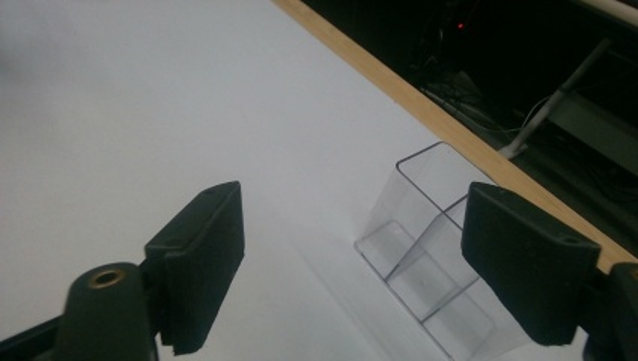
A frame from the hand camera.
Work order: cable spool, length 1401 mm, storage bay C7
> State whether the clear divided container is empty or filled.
The clear container looks empty.
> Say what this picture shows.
A dark two-fingered gripper is held over a white tabletop with a clear, divided plastic container near its wood-coloured edge.
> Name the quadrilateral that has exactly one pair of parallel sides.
A trapezoid (trapezium)
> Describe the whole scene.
Two dark gripper fingers reach in from the bottom corners over a mostly bare white surface with a wood-coloured edge. A transparent container with inner dividers sits near the right finger. Beyond the edge is a dark area with cables, a pale bar and a small red light.
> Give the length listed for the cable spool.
1401 mm
> What is the distance between the camera and the point at (x=429, y=248)? Answer in a sentence.
The distance between the lens and the point at (x=429, y=248) is 8.5 in.
